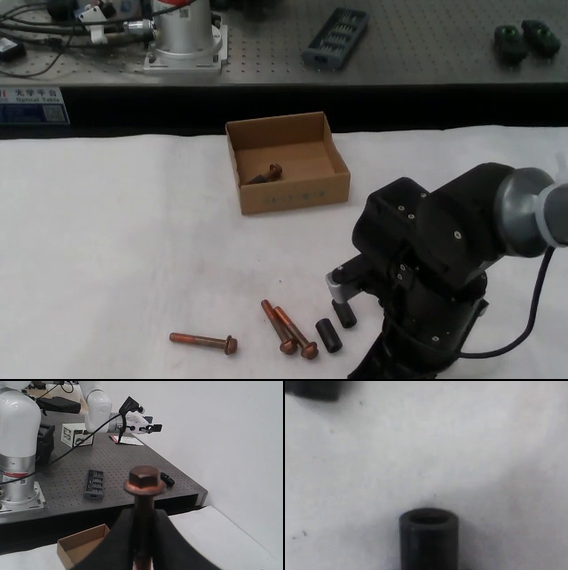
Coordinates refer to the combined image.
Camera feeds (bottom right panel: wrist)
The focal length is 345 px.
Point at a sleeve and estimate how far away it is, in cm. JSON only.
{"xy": [428, 561], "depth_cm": 10.2}
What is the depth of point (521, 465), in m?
0.112
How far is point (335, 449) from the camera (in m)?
0.110
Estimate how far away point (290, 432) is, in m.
0.108
